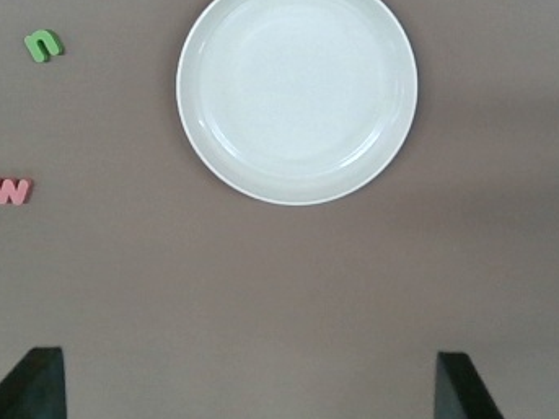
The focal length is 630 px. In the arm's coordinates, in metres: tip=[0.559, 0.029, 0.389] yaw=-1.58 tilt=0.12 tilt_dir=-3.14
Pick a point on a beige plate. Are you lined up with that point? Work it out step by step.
Beige plate: at (299, 83)
Spot straight below the gripper: (278, 101)
Gap right in the image ≈ 0.017 m
Gap up in the image ≈ 0.015 m
Image right, in the arm's axes = (cos(yaw), sin(yaw)) = (cos(-1.58), sin(-1.58)) = (-0.009, -1.000)
Image up, in the arm's axes = (-sin(yaw), cos(yaw)) = (1.000, -0.009)
Move = gap right × image right + gap up × image up = 0.017 × (-0.009, -1.000) + 0.015 × (1.000, -0.009) = (0.015, -0.017) m
New position = tip + move = (0.559, 0.029) + (0.015, -0.017) = (0.574, 0.012) m
Length of the move = √(0.015² + (-0.017)²) = 0.023 m
Lined up (within 0.02 m)? 0.023 ≥ 0.02, so no
